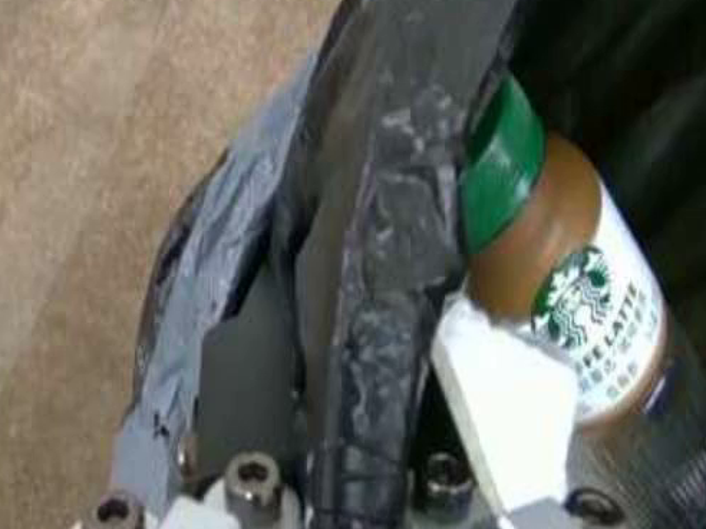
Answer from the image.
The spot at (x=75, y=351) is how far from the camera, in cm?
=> 43.6 cm
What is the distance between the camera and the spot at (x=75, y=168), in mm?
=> 487 mm
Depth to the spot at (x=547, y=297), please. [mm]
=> 177 mm
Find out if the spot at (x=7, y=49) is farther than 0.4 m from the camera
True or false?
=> true
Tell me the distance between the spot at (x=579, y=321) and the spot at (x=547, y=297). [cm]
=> 1.0 cm
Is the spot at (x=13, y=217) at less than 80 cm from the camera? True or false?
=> true
